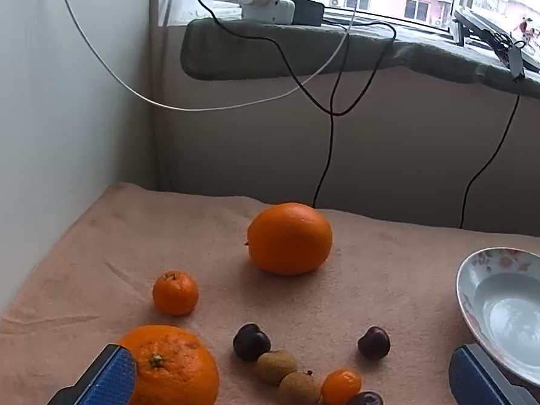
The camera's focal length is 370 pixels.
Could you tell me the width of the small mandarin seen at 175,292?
3.8cm
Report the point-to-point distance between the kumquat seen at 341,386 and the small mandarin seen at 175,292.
14.1cm
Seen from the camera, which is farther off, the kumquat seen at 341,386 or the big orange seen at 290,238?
the big orange
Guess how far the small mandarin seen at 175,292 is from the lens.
27.4cm
